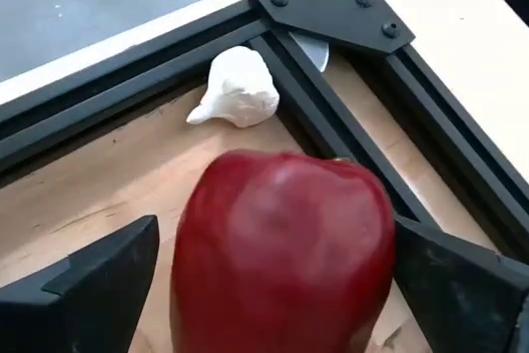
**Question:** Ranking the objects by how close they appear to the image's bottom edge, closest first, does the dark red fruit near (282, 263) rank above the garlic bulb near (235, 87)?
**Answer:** yes

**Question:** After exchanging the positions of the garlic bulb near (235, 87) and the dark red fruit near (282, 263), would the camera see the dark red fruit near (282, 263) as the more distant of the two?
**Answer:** yes

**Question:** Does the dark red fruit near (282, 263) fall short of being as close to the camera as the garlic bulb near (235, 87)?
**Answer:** no

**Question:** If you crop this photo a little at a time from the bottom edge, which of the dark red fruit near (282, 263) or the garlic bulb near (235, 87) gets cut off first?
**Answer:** the dark red fruit

